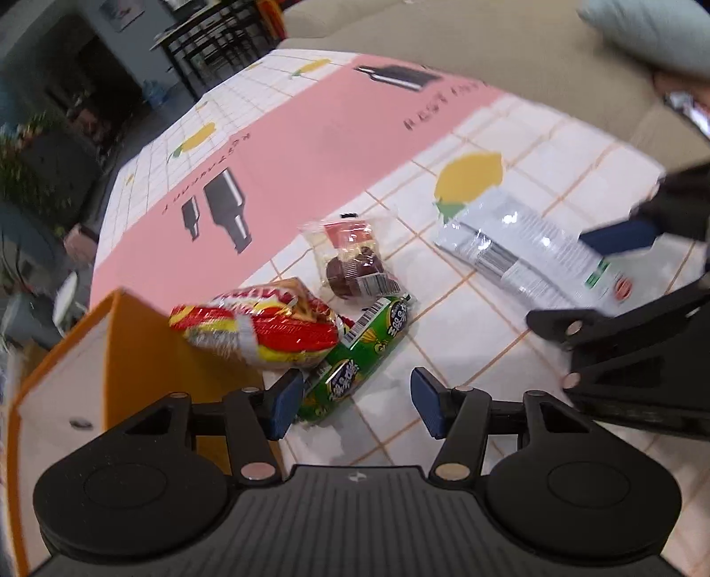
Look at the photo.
the green sausage packet camera distance	0.171 m
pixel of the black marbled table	No black marbled table visible
